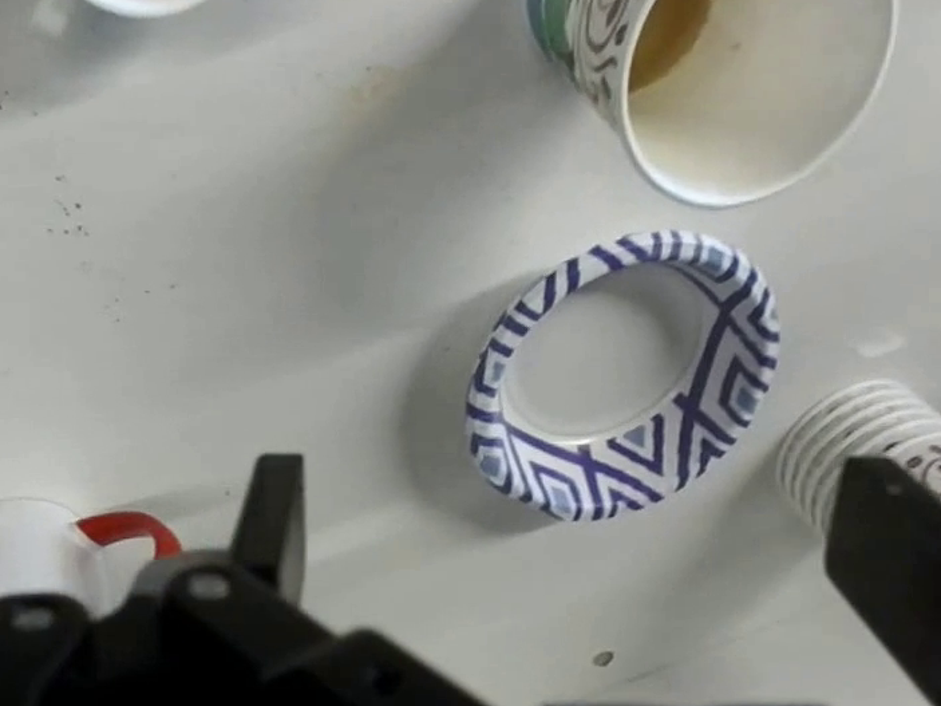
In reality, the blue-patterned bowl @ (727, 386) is 14.9 centimetres wide.
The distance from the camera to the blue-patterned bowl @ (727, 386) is 47.2 centimetres.
